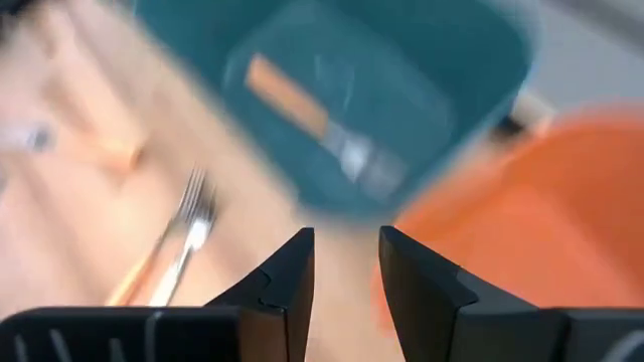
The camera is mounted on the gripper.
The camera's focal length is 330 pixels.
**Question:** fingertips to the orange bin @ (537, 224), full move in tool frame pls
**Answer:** Right 6.8 inches, down 2.9 inches, forward 5.8 inches

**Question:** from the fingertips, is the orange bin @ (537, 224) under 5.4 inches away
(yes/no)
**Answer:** No

